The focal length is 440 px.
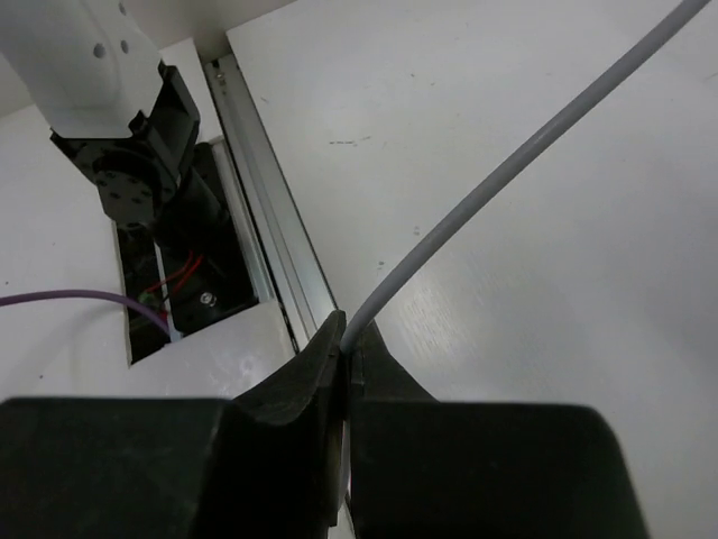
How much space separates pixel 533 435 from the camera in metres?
0.03

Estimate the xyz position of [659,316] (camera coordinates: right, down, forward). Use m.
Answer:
(0.198, 0.034, 0.298)

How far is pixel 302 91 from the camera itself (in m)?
0.47

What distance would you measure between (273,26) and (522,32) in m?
0.30

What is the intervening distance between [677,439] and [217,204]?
1.243 ft

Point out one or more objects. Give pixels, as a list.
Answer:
- thin grey cable (505, 177)

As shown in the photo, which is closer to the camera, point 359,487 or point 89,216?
point 359,487

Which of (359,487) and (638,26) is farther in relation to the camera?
(638,26)

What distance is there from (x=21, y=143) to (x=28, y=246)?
0.17 metres

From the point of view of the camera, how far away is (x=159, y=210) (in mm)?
315

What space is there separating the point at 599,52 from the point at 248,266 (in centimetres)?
39.0

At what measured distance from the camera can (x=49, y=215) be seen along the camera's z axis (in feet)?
1.46

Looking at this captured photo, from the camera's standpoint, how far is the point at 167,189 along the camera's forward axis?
0.30 metres

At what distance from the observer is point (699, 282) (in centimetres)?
30.3

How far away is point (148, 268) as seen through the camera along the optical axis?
0.39 meters

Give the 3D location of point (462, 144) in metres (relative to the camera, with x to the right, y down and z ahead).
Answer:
(0.085, -0.111, 0.399)

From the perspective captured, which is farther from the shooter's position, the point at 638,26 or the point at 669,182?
the point at 638,26

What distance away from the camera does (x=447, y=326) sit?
1.054 ft
